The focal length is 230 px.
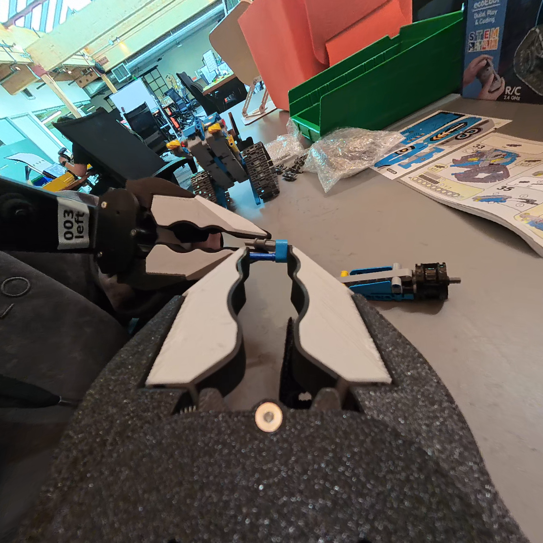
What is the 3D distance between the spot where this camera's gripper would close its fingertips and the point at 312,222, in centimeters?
20.0

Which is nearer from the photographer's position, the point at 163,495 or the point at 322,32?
the point at 163,495

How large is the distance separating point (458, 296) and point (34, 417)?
0.394 m

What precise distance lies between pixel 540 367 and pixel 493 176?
20.9 centimetres

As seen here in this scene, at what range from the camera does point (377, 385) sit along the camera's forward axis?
6.2cm

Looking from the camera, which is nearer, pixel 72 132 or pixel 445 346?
pixel 445 346

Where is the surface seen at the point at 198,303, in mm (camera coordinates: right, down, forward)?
(-28, 12, 89)

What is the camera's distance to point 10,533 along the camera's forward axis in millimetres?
178

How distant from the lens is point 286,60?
589 millimetres

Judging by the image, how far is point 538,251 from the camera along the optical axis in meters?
0.183

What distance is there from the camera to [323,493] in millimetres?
41

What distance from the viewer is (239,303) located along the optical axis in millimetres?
106

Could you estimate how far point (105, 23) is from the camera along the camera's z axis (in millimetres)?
4629

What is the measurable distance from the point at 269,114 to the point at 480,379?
1053 mm

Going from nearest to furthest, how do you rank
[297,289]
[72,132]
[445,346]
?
[297,289]
[445,346]
[72,132]

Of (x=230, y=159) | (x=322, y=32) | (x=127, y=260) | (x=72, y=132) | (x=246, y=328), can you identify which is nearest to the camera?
(x=127, y=260)

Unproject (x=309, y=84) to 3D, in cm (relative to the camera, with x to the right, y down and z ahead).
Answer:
(8.8, -43.4, 52.9)

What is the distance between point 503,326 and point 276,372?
0.571 feet

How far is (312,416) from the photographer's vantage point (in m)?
0.052

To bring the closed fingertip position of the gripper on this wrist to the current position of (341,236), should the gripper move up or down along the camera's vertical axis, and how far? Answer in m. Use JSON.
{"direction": "up", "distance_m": 0.030}

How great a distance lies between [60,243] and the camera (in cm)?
17.3

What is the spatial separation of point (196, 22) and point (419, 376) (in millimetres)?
7282

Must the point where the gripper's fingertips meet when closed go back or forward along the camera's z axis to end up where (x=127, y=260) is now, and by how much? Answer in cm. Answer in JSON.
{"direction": "forward", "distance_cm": 3.6}

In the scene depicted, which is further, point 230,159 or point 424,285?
point 230,159

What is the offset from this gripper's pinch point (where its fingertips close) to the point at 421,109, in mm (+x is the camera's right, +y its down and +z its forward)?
(286, -293, 280)

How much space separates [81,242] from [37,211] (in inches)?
1.68

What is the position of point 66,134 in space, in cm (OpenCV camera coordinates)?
(-82.7, -55.2, 91.8)
